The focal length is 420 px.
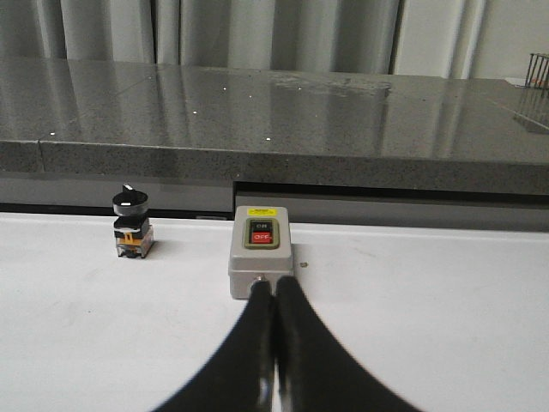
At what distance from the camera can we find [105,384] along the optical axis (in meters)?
0.310

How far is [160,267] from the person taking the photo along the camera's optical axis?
44.1cm

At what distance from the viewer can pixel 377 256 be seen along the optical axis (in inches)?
18.87

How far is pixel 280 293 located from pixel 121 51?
1.097 m

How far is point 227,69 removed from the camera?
105.3cm

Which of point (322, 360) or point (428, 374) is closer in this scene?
point (322, 360)

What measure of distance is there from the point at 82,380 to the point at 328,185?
13.28 inches

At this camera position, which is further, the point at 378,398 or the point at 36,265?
the point at 36,265

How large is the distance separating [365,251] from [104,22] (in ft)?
2.999

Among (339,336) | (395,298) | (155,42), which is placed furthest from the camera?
(155,42)

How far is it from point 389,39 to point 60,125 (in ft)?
2.689

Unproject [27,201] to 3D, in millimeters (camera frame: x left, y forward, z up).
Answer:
(309, 539, -7)

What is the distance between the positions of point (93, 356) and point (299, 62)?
96.1 centimetres

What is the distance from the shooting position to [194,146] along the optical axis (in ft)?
1.652

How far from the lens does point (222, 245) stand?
48.8cm

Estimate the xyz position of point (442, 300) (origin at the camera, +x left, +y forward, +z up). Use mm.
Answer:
(-165, 412, -101)

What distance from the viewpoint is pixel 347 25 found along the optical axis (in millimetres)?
1066

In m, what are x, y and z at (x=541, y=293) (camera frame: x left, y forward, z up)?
(-0.273, 0.430, -0.098)

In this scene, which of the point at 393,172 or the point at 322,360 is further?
the point at 393,172

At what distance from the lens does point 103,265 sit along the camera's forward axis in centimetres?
44.0

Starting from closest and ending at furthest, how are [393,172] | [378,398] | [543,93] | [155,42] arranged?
[378,398] < [393,172] < [543,93] < [155,42]

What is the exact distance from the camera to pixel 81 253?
458 mm

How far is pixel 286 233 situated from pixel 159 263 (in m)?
0.140
